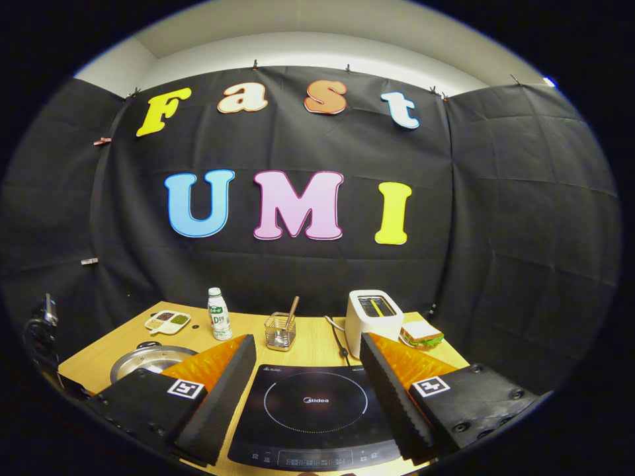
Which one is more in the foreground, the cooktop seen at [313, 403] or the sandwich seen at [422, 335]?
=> cooktop
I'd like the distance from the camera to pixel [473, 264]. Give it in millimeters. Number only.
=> 840
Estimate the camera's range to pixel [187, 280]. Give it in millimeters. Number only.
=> 814
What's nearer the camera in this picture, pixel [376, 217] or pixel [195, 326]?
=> pixel [195, 326]
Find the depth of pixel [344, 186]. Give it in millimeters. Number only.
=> 922
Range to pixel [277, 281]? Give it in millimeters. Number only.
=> 905
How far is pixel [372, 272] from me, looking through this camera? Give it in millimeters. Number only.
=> 965
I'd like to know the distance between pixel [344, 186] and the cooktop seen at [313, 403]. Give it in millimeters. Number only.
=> 902
